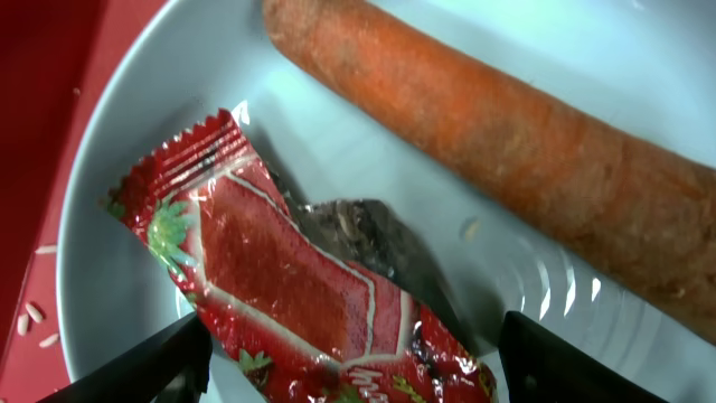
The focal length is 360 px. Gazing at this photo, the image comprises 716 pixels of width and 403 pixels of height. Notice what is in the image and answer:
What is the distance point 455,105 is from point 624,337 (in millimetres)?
80

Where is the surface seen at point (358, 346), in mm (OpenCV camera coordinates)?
(0, 31, 78)

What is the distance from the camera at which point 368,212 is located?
90 millimetres

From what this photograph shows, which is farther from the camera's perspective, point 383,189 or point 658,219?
point 383,189

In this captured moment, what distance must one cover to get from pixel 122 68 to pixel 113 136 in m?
0.016

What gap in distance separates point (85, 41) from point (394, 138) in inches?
3.00

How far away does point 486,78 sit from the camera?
6.5cm

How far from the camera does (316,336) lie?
0.257 ft

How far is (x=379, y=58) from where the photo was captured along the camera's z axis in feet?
0.220

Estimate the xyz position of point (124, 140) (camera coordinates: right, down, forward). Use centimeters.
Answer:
(-5.6, -1.5, 8.6)

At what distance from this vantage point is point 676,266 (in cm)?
6.4

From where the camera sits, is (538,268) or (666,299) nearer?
(666,299)

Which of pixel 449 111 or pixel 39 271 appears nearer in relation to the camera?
pixel 449 111

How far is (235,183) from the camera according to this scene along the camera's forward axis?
0.259ft

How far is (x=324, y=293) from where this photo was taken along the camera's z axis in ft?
0.257

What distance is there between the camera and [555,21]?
81 mm

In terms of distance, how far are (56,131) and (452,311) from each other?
109mm
